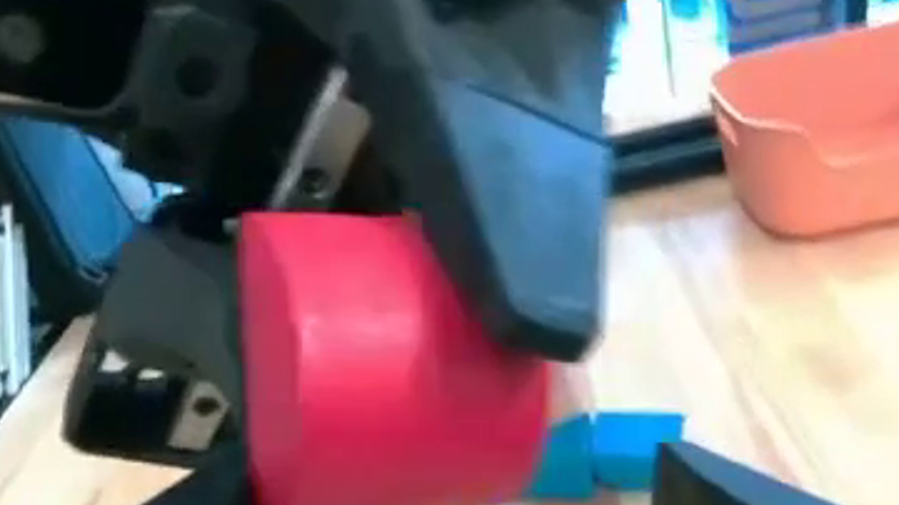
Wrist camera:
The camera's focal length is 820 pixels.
TCP to the red block at column 395, row 408, side/vertical/depth components (centimeters)? Format: JSON Count left and up and forward as positive.

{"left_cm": 1.1, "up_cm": 1.9, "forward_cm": -2.0}

